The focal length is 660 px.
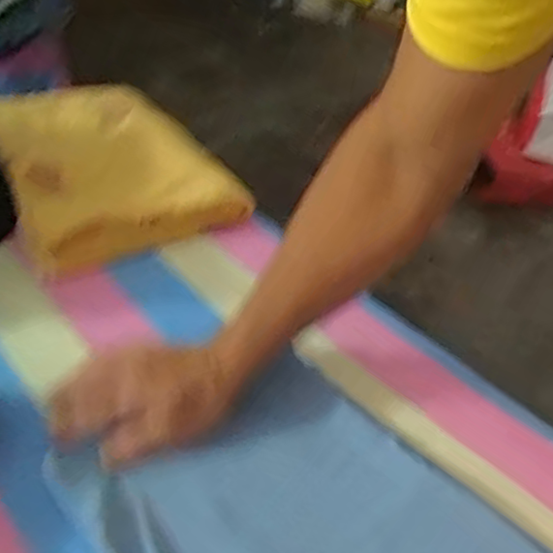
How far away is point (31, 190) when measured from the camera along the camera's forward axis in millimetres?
645

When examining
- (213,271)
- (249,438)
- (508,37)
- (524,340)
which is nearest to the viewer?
(508,37)

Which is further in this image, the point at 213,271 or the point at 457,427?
the point at 213,271

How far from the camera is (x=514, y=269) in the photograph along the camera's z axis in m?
1.368

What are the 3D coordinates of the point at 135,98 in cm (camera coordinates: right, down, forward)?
(-17.5, -22.1, 83.0)

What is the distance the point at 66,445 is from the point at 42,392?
1.94 inches

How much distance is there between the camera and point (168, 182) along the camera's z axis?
0.690 m

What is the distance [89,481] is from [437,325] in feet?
3.141

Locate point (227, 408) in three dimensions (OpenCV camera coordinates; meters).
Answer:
(-0.034, 0.091, 0.459)

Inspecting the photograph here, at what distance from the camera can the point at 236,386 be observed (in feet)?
1.502

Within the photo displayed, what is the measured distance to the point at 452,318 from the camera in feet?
4.270

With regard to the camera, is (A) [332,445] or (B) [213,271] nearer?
(A) [332,445]

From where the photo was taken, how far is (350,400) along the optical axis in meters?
0.468

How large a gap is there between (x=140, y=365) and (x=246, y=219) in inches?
9.89

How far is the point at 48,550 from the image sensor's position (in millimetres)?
424

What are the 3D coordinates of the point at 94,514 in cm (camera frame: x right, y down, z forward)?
(-12.0, 15.7, 43.5)

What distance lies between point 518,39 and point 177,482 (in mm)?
328

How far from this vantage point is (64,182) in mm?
674

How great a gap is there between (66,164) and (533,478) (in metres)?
0.533

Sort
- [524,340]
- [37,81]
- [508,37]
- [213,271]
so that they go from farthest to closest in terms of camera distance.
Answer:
[37,81] > [524,340] > [213,271] > [508,37]

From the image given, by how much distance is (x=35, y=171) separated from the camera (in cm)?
66.5

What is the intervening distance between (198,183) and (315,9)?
1.957m

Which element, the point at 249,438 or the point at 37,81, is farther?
the point at 37,81
